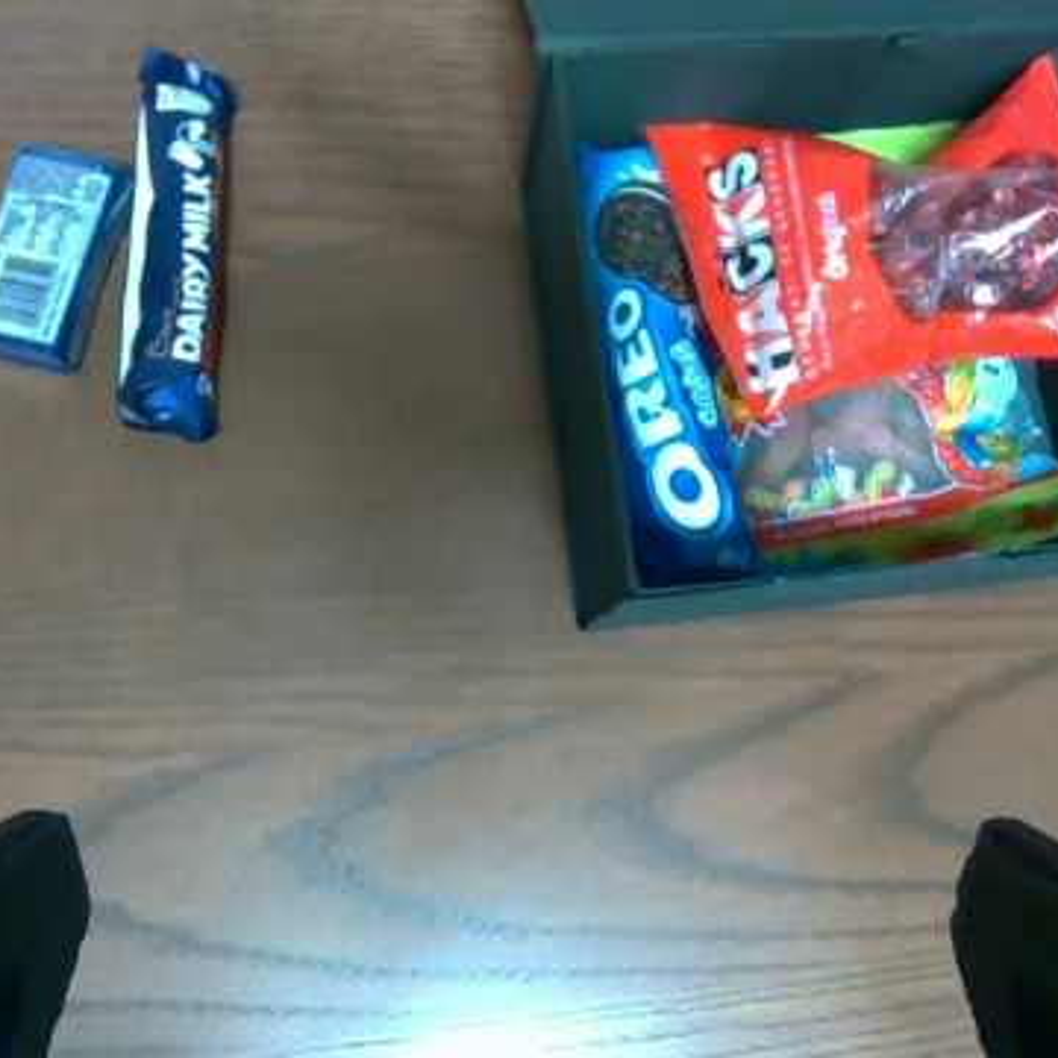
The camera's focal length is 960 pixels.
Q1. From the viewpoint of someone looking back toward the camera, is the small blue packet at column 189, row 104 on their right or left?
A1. Right

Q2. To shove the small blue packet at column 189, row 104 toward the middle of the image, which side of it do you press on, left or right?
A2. Left

